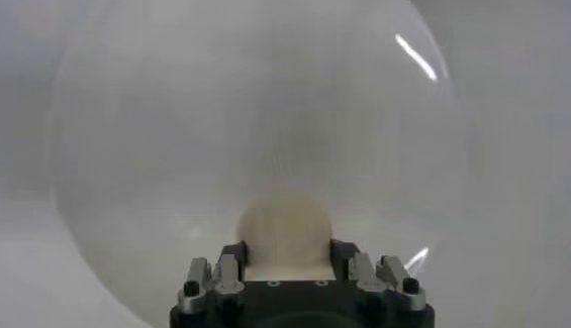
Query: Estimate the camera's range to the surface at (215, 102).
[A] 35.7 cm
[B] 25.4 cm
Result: B
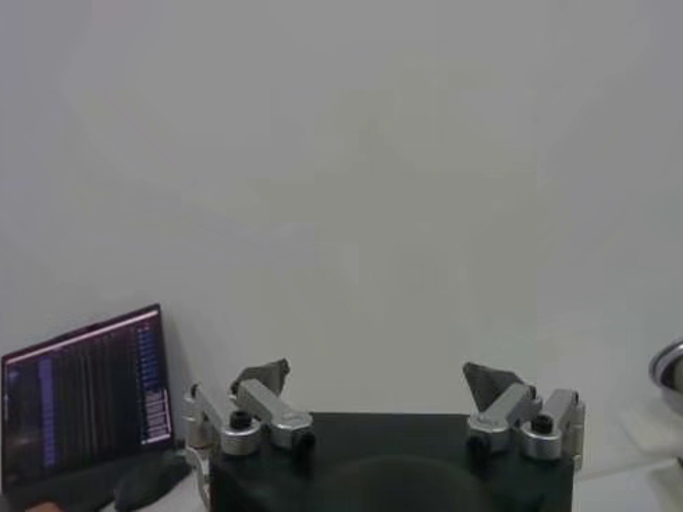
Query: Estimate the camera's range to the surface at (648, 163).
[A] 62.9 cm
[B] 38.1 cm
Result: A
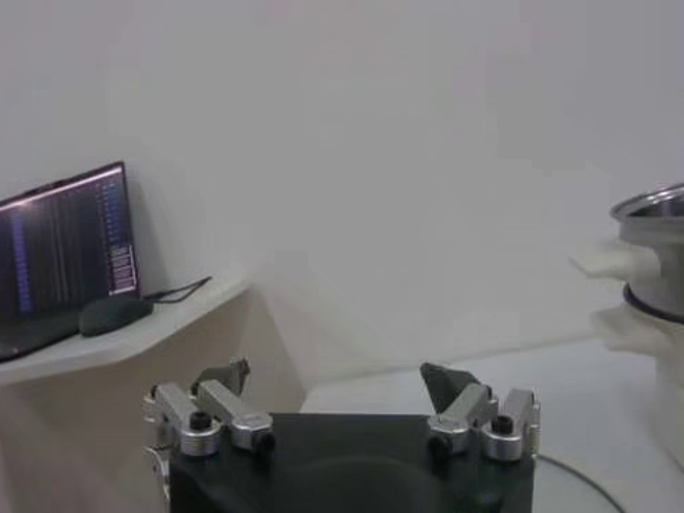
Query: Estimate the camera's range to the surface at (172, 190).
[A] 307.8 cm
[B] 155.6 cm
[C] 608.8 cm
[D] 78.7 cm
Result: D
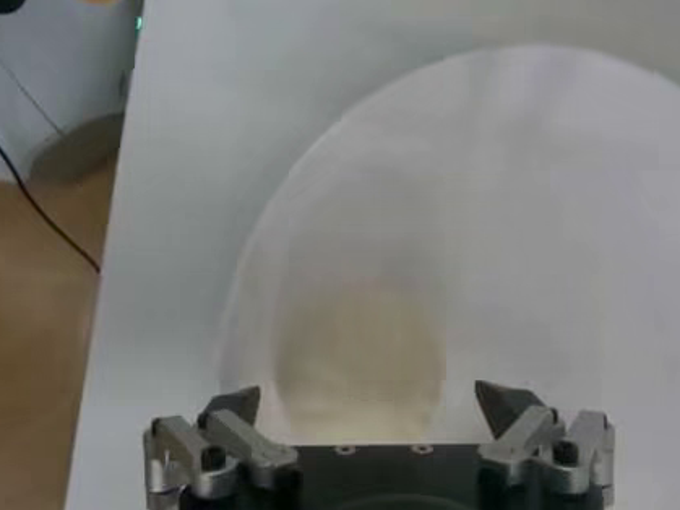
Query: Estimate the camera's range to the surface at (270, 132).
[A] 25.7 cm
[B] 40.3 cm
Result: A
